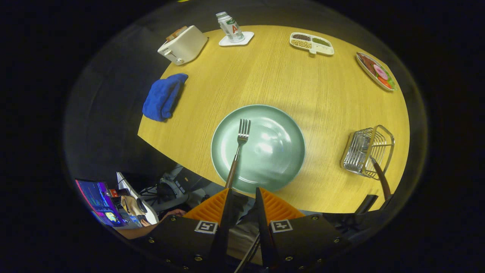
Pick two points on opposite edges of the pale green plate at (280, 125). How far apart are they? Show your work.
Actual size: about 21.1 cm
Opposite edges: (210, 152), (305, 145)
Size in pixels = sqrt((305 - 210)^2 + (152 - 145)^2) = 95 px
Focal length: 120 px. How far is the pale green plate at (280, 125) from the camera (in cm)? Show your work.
Depth = focal length * actual size / size in pixels = 120 * 21.1 / 95 = 26.7 cm
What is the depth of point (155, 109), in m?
0.31
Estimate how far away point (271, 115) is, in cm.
26.8
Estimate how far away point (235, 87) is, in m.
0.32
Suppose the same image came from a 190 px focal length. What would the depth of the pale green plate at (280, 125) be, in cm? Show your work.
Depth = focal length * actual size / size in pixels = 190 * 21.1 / 95 = 42.2 cm
